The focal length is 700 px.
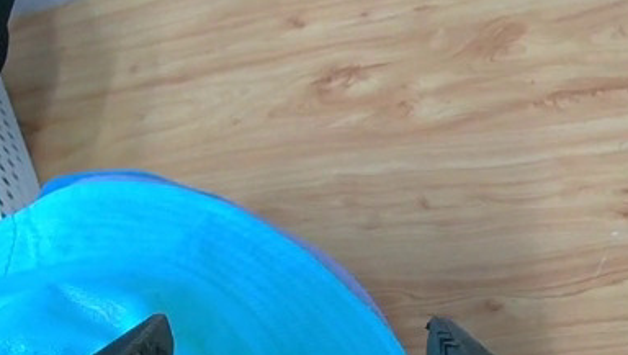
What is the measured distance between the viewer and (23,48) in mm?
679

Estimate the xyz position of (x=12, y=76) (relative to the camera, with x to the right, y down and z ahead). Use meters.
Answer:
(-0.280, -0.093, 0.668)

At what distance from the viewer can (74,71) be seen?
64.1cm

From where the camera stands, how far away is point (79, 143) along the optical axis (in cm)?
60.0

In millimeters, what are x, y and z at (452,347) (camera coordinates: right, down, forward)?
(24, 30, 121)

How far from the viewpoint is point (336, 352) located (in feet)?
0.89

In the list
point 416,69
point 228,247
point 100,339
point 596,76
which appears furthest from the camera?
point 416,69

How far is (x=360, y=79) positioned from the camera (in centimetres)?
52.4

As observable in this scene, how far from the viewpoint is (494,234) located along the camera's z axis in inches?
17.15

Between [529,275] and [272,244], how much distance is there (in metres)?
0.19

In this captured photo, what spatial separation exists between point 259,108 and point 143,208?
25.4cm

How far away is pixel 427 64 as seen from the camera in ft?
1.67

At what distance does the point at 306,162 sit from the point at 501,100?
14.1 centimetres

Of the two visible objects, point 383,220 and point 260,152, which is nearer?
point 383,220

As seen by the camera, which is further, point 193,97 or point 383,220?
point 193,97

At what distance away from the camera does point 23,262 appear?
290 millimetres

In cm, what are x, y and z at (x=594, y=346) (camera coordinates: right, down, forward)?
(15.9, 9.5, 38.6)

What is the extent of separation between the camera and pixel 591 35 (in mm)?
473

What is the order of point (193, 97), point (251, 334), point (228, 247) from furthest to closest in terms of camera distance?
point (193, 97), point (228, 247), point (251, 334)

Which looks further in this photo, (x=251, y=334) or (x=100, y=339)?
(x=251, y=334)

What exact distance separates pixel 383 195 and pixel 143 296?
0.25 m

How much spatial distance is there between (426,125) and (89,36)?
33.8 cm

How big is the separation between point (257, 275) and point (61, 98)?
418 millimetres
